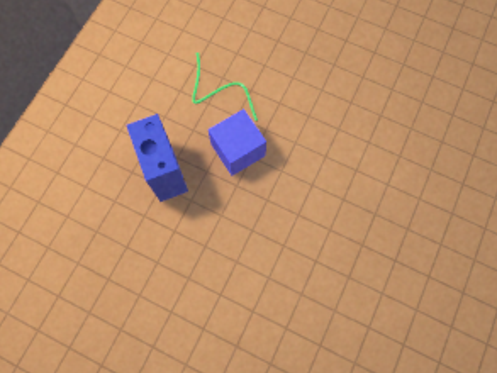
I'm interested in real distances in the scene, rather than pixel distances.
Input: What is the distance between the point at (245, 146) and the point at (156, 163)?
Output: 3.7 inches
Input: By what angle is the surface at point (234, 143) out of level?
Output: 0 deg
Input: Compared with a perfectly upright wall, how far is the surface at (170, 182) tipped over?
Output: 0 deg
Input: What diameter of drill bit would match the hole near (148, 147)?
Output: 0.6 inches
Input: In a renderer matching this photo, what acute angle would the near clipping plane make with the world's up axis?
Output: 74 deg
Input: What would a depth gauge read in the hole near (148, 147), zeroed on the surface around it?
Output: 0.4 inches
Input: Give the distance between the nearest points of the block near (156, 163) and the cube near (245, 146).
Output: 1.6 inches
